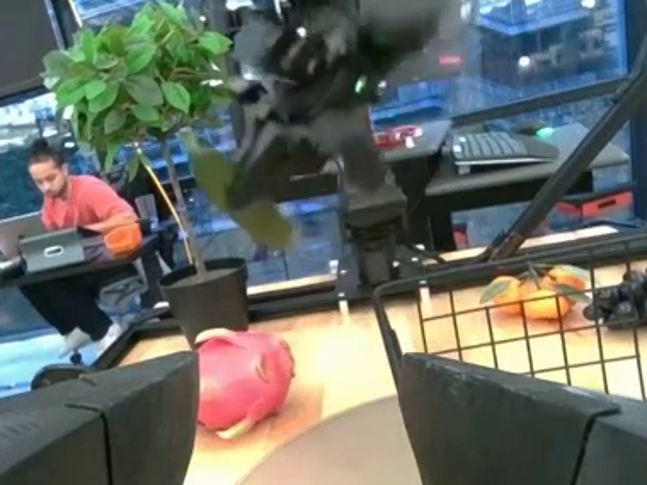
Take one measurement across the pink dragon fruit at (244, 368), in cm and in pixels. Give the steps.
Physical size ≈ 9.2 cm
Opposite edges: (244, 332), (246, 429)
Size in the image = √((246 − 244)² + (429 − 332)²) = 97 px
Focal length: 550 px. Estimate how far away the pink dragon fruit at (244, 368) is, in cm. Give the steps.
Depth = focal length × physical size / size in the image = 550 × 9.2 / 97 = 52.2 cm
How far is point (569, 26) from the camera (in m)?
3.114
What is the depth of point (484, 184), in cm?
117.5
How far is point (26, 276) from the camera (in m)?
3.105
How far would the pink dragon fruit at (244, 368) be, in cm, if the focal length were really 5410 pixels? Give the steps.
Depth = focal length × physical size / size in the image = 5410 × 9.2 / 97 = 513.1 cm
